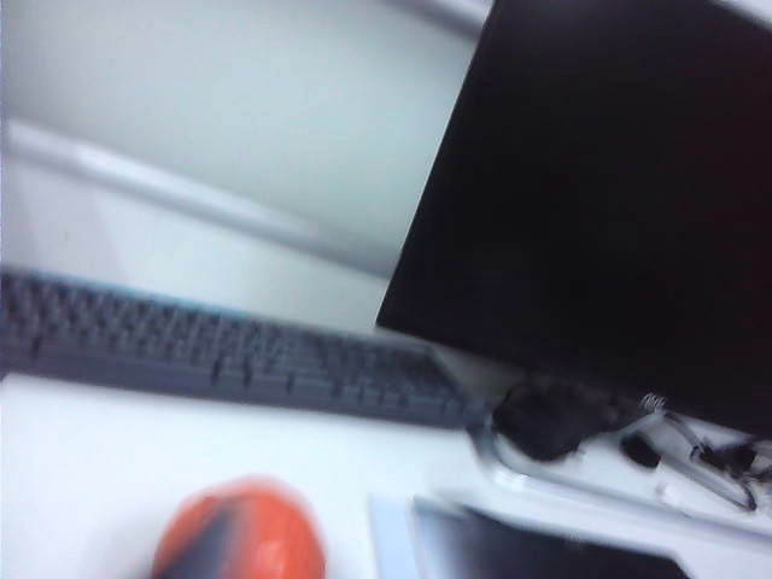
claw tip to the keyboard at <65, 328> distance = 38 centimeters
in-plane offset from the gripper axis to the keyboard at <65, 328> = 23 centimeters to the left; 14 centimeters down
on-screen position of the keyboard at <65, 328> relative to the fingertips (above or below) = above
